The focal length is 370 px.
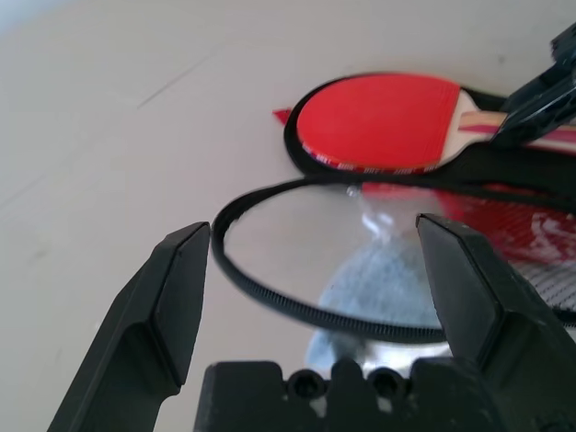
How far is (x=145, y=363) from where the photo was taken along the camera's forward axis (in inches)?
3.07

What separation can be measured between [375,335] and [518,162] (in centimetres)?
24.1

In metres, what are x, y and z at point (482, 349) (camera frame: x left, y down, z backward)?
(-0.043, 0.029, -0.079)

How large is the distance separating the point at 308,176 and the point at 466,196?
0.430ft

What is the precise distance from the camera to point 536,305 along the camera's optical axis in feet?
0.243

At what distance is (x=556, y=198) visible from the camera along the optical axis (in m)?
0.272

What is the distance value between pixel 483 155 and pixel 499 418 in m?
0.304

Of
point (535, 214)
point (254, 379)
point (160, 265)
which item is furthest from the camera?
point (535, 214)

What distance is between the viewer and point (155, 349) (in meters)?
0.078

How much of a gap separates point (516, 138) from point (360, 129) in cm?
13.3

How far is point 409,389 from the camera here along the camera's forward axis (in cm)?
6.1

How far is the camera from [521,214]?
0.867 feet

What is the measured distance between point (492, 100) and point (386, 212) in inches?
7.11

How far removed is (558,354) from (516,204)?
0.791ft

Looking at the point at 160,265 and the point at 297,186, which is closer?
the point at 160,265

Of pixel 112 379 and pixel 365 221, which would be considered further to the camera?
pixel 365 221

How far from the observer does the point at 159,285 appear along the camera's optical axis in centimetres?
8.4

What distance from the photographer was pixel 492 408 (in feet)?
0.181

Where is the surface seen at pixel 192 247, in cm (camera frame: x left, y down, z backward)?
(2.8, 0.9, -10.6)

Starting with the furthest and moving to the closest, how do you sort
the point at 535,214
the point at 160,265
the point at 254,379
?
the point at 535,214, the point at 160,265, the point at 254,379

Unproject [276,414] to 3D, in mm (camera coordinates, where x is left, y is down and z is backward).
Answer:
(2, 31, -56)

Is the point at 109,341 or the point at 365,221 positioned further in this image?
the point at 365,221

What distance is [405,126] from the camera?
13.65 inches
